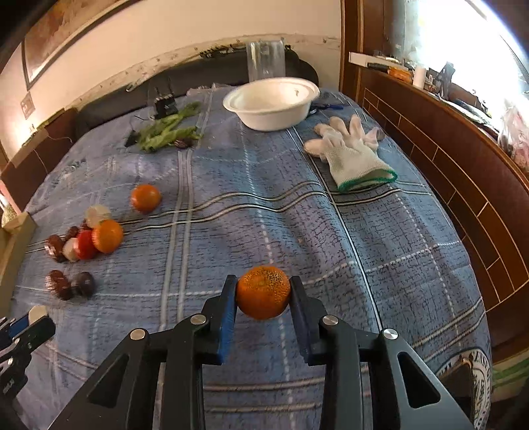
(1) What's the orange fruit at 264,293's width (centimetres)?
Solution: Around 2.9 centimetres
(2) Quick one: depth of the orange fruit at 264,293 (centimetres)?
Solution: Around 10.1 centimetres
